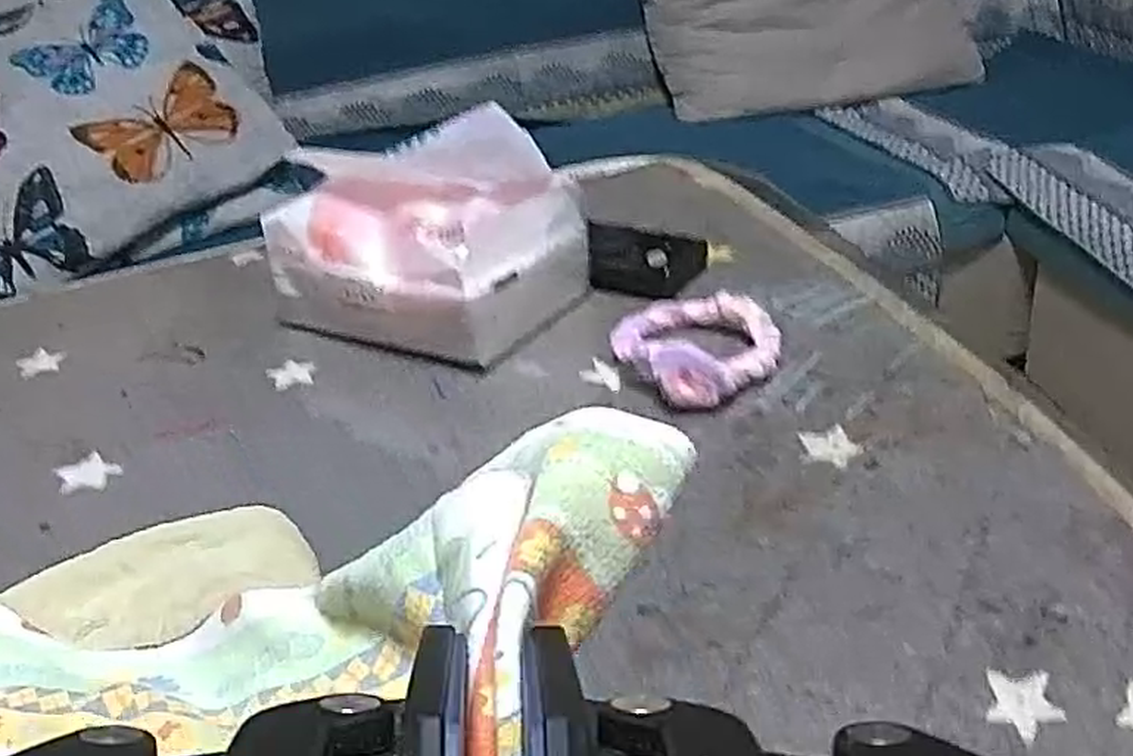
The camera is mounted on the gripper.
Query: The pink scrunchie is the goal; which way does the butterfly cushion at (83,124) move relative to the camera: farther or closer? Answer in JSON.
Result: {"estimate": "closer"}
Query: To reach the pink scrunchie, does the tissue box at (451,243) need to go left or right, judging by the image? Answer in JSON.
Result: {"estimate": "right"}
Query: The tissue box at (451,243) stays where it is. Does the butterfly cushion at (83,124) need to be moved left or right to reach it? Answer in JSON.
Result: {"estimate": "right"}
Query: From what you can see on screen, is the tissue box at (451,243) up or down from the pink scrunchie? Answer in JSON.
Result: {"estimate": "up"}
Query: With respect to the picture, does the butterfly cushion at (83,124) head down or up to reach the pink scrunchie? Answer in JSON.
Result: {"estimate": "down"}
